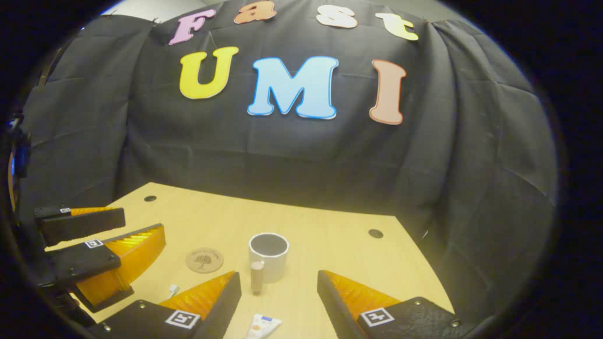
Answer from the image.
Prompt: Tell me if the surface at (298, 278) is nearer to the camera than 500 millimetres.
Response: Yes.

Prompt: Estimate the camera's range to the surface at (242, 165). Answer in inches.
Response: 29.6 inches.

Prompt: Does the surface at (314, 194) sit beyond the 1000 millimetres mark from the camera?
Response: No.

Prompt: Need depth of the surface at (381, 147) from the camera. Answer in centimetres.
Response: 71.4 centimetres.

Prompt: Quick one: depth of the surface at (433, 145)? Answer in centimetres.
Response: 69.5 centimetres.

